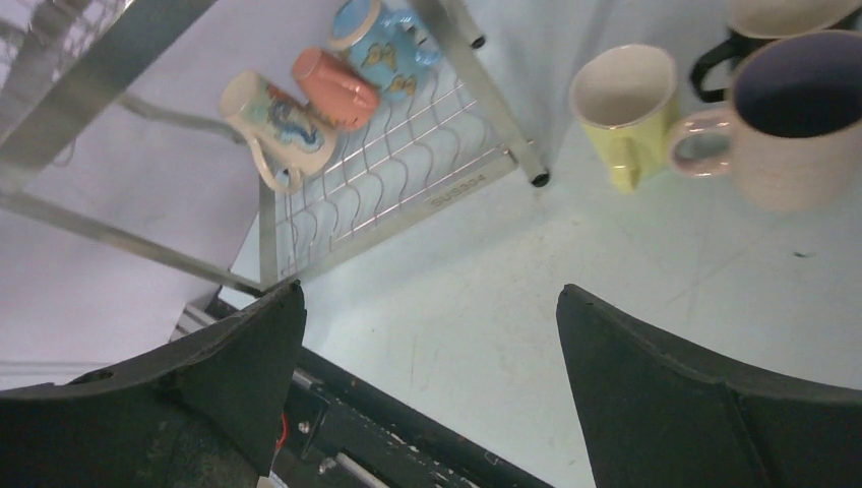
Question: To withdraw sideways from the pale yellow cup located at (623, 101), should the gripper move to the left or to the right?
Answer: left

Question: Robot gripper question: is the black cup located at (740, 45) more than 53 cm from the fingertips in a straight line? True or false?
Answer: false

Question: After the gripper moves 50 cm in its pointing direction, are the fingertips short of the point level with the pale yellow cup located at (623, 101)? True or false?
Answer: false

